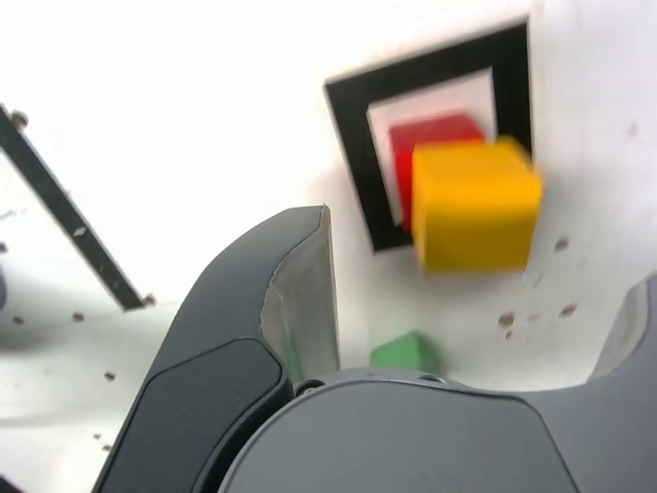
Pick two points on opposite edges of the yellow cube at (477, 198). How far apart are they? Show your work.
True size ≈ 5.4 cm
Endpoints: (477, 143), (477, 271)
Size in pixels = 271 − 143 = 128 px
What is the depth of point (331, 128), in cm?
21.2
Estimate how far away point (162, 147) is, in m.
0.224
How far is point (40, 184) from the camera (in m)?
0.242
